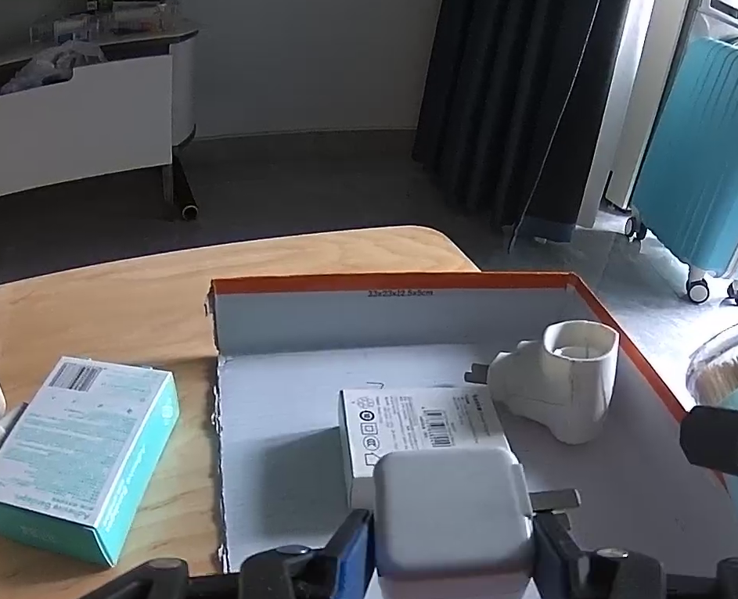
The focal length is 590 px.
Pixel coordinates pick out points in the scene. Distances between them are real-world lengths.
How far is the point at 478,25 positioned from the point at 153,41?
0.70 metres

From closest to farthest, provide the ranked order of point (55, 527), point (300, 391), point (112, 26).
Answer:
point (55, 527)
point (300, 391)
point (112, 26)

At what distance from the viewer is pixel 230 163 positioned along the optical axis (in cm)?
149.7

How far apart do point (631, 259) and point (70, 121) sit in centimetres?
125.3

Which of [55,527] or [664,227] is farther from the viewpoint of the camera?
[664,227]

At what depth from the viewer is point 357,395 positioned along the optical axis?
0.858 feet

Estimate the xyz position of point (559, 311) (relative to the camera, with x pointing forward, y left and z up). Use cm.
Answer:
(34.4, -11.5, -0.6)

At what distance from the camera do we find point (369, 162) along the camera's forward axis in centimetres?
158.5

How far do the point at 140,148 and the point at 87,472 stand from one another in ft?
3.08

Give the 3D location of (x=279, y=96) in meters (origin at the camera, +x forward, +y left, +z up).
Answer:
(1.464, 0.245, 0.535)

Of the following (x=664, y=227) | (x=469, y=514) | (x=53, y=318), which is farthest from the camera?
(x=664, y=227)

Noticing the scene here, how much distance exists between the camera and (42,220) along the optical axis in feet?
3.95

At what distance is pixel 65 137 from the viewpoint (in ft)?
3.09

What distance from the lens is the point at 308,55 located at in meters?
1.42

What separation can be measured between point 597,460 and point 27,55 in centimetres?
117.3

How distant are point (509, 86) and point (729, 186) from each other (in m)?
0.51

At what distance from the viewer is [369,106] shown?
1.56 metres

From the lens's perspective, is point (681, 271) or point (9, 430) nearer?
point (9, 430)

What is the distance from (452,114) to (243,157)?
21.77 inches

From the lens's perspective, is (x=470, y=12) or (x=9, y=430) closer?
(x=9, y=430)

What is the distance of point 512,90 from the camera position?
1.19 metres

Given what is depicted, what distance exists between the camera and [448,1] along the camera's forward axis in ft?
4.37

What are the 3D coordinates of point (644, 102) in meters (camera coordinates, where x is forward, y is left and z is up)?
(1.373, -0.701, 0.550)
